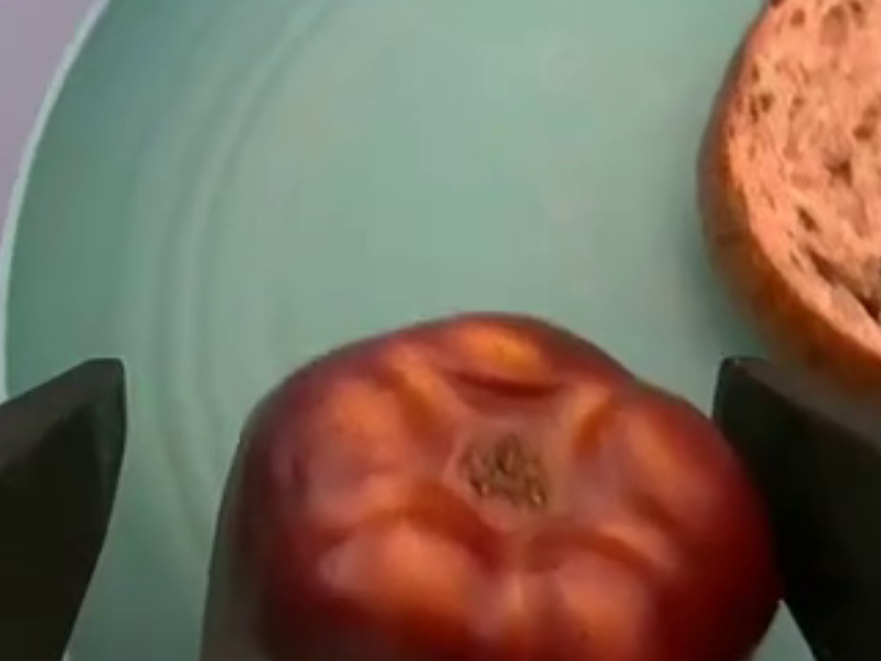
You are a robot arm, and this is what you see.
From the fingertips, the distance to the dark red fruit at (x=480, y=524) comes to 39mm.
